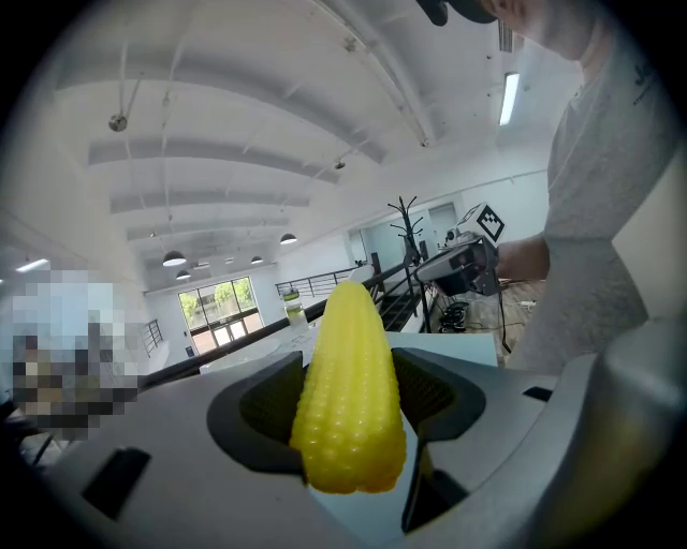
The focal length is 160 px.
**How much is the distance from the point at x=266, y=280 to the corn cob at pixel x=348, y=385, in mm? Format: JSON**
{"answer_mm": 7458}

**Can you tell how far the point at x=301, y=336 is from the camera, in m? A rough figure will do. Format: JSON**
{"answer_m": 0.56}

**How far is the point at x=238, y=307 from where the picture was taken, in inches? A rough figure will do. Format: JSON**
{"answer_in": 245}

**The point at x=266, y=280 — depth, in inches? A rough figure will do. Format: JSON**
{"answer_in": 263}

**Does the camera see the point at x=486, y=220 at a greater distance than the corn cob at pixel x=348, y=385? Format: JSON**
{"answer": true}

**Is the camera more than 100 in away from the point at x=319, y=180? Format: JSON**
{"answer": true}

